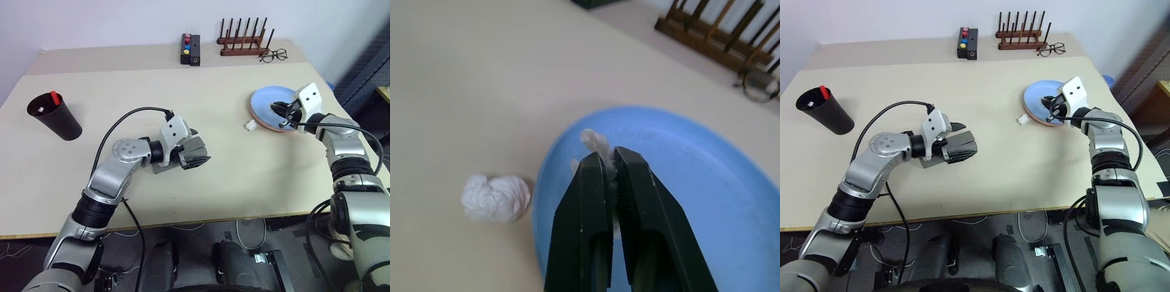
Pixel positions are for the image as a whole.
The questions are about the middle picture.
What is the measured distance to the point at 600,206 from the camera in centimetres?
6.4

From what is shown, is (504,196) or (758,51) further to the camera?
(758,51)

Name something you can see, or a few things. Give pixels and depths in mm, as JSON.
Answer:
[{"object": "small white scrap", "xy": [596, 140], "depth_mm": 100}]

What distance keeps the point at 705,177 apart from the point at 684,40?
11.93 inches

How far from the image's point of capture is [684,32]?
0.411 metres

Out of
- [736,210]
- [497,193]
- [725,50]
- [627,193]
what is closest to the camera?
[627,193]

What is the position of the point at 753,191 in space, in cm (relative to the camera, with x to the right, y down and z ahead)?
(14.3, 3.9, 20.1)

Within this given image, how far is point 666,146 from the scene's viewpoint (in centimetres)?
22.0

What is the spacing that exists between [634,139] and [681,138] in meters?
0.049

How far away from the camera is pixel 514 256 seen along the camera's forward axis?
13.8 centimetres

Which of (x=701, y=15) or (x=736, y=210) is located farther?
(x=701, y=15)

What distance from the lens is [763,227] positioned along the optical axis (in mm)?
184

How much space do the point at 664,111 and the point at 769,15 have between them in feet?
1.240

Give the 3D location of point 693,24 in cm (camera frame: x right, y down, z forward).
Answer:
(20.9, -22.9, 45.5)

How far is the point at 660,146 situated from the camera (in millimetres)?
218

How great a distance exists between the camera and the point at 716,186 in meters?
0.205

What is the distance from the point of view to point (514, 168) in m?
0.173
